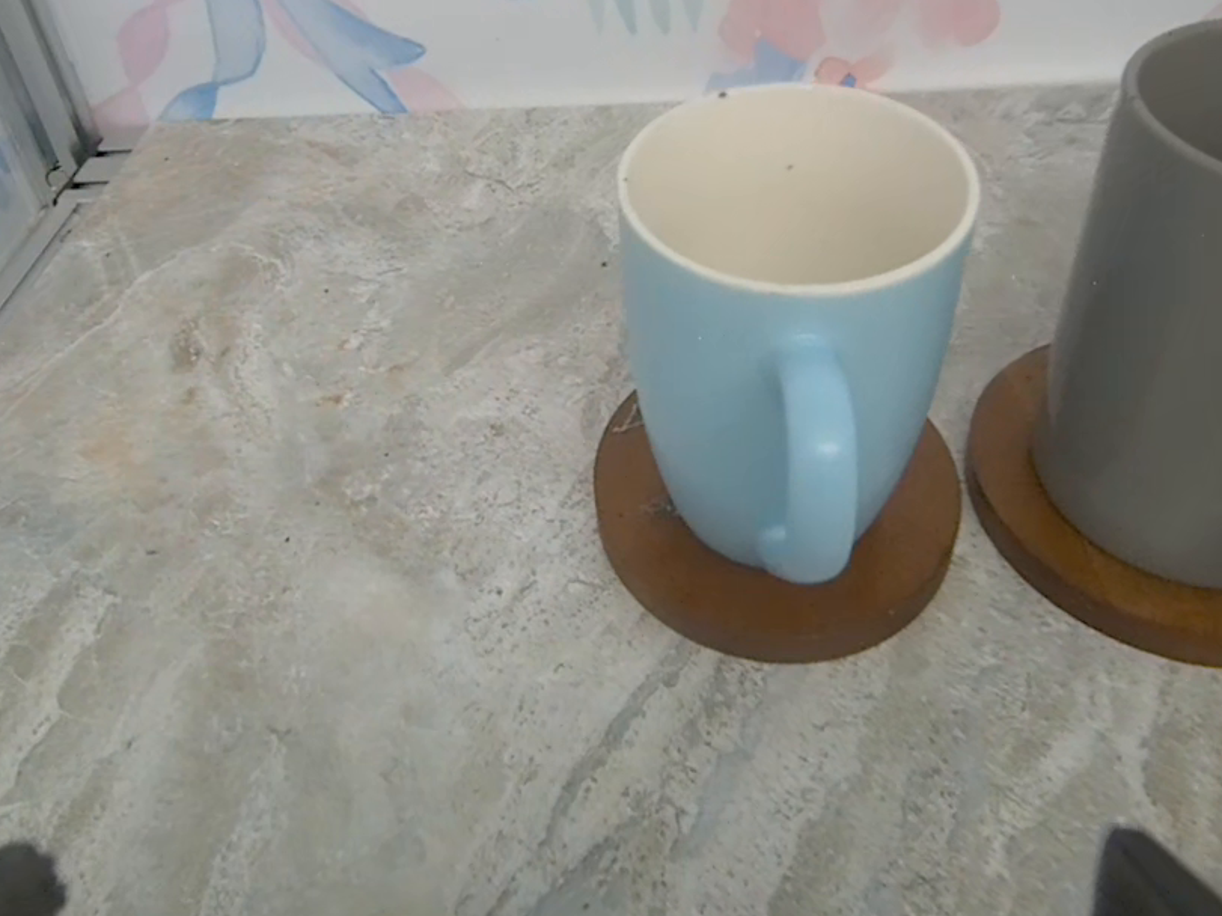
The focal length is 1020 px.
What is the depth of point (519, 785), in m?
0.257
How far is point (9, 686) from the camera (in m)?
0.293
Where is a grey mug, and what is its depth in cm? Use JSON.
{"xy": [1204, 326], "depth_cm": 22.5}
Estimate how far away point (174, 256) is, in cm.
44.4
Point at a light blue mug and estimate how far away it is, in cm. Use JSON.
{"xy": [793, 195], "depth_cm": 27.9}
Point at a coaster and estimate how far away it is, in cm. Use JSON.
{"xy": [722, 603], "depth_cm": 27.8}
